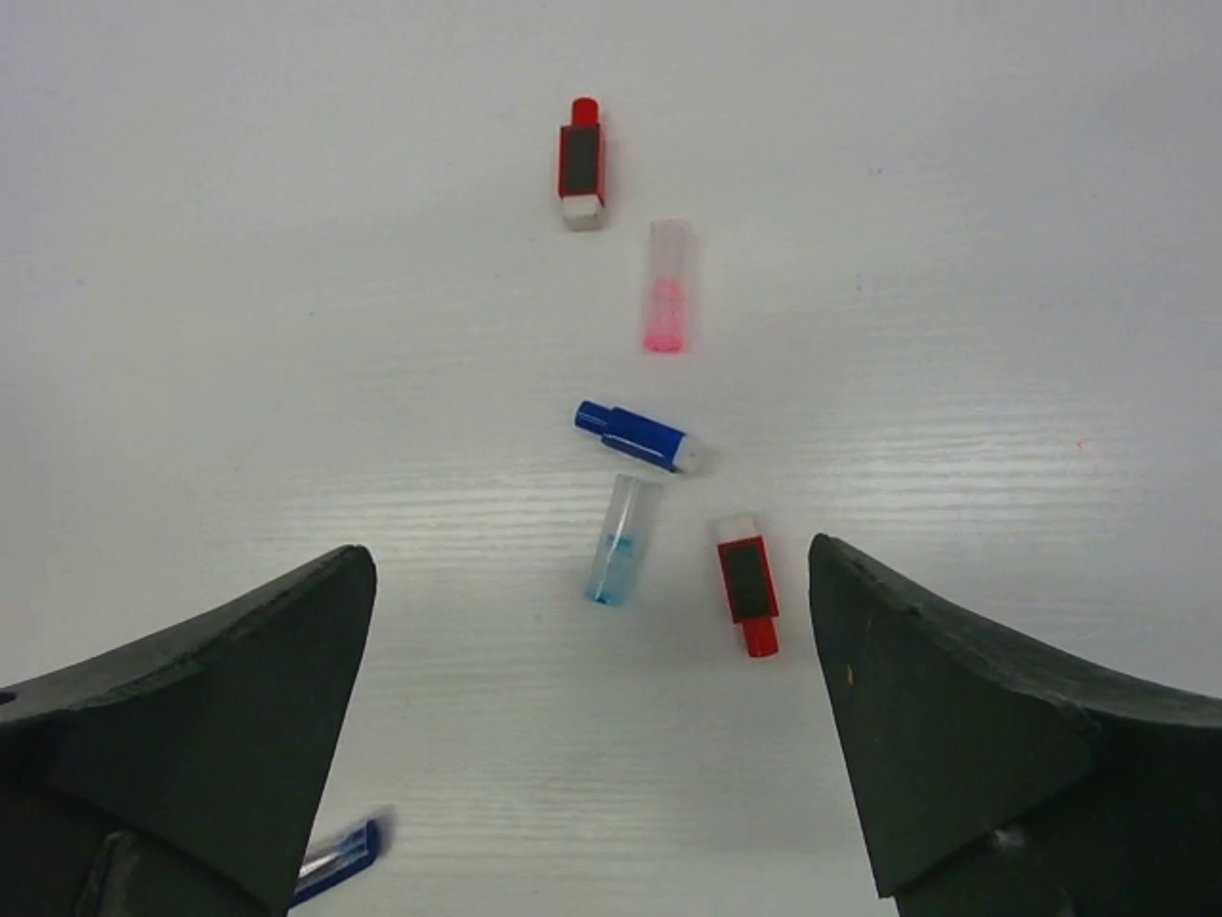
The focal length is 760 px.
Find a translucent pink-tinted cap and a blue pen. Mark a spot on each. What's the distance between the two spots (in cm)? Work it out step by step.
Translucent pink-tinted cap: pixel (669, 297), depth ≈ 23.0 cm
Blue pen: pixel (625, 430), depth ≈ 22.3 cm
Difference in the image plane ≈ 4.3 cm
Depth difference = 23.0 − 22.3 = 0.7 cm
Distance = √(difference in the image plane² + depth difference²) = √(4.3² + 0.7²) = 4.4 cm
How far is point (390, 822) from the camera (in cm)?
23.3
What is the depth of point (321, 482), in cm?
25.0
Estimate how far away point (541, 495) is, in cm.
23.7
